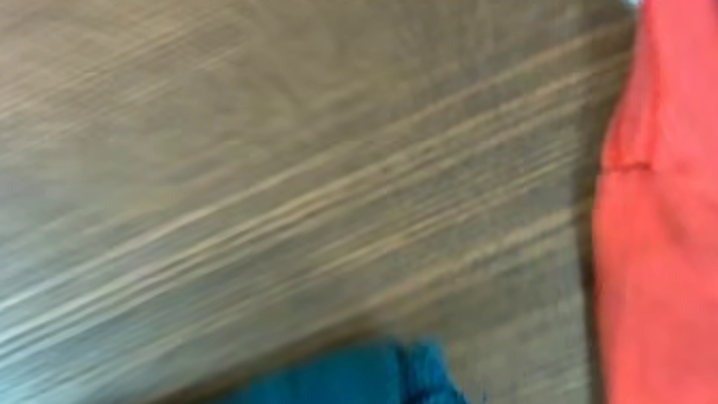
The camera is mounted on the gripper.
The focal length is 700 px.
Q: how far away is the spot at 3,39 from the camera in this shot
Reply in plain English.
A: The distance from the camera to the spot at 3,39 comes out to 13.5 centimetres.
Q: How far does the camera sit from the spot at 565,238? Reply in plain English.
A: The scene depth at the spot at 565,238 is 13.1 centimetres.
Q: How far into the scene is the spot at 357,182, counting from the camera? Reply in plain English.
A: By my estimate, the spot at 357,182 is 13.3 centimetres from the camera.
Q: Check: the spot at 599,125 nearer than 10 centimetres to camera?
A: no
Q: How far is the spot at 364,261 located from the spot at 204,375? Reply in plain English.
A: From the spot at 364,261 to the spot at 204,375 it is 3.7 centimetres.
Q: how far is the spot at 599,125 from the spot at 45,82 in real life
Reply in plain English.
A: The spot at 45,82 and the spot at 599,125 sit about 10.6 centimetres from each other.
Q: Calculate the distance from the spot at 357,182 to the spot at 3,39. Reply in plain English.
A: The distance from the spot at 357,182 to the spot at 3,39 is 7.3 centimetres.
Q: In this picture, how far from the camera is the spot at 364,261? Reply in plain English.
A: From the viewpoint of this photo, the spot at 364,261 is 13.1 centimetres away.
